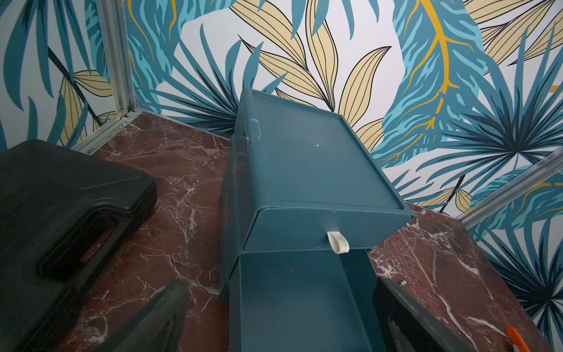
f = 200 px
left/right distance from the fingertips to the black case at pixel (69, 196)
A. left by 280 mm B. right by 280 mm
A. left by 280 mm
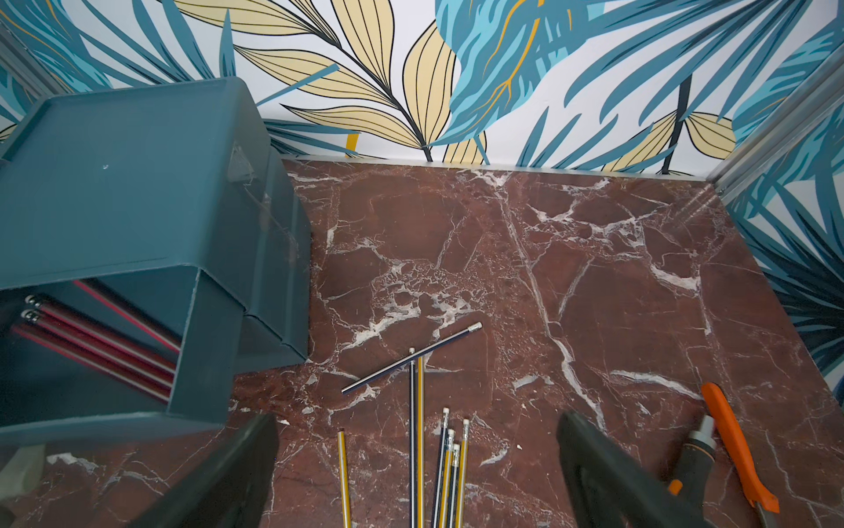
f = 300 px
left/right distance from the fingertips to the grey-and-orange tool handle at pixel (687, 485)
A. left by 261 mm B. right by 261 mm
B. right by 261 mm
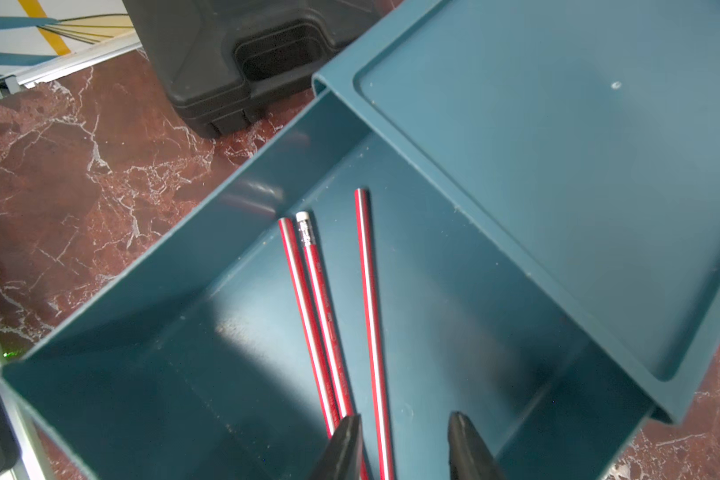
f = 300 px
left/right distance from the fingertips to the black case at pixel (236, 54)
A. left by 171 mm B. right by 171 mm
A. left by 171 mm
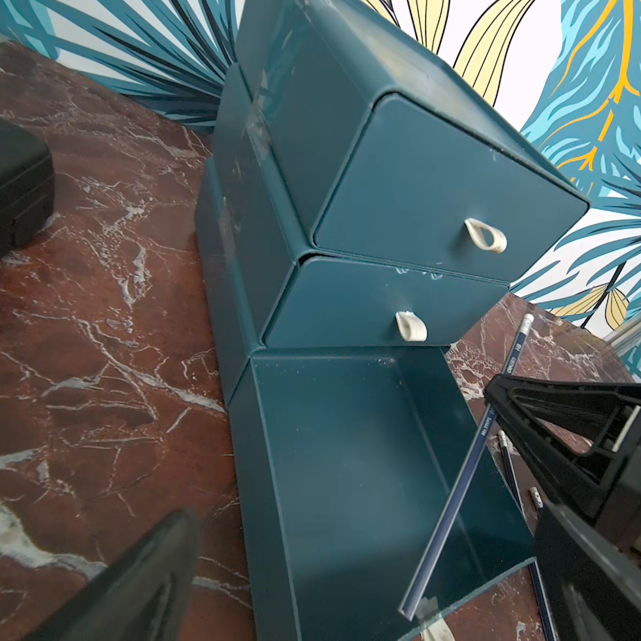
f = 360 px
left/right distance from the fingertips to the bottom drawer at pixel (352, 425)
Left by 13 mm
